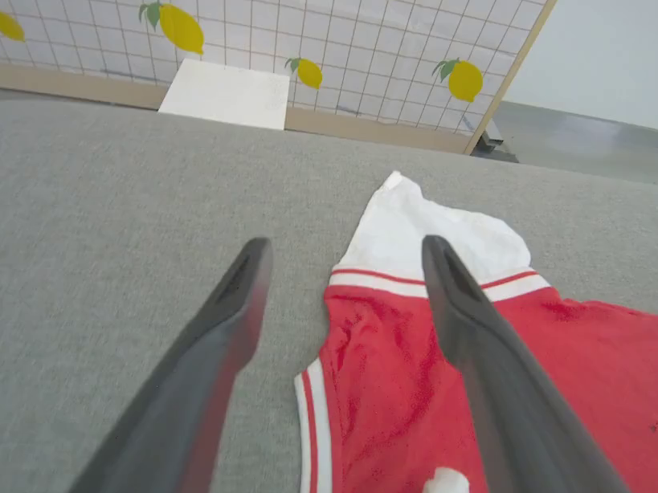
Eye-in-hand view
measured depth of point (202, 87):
0.750 m
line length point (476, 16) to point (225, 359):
0.845 m
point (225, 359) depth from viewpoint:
0.079 m
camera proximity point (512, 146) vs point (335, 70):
Point (335, 70)
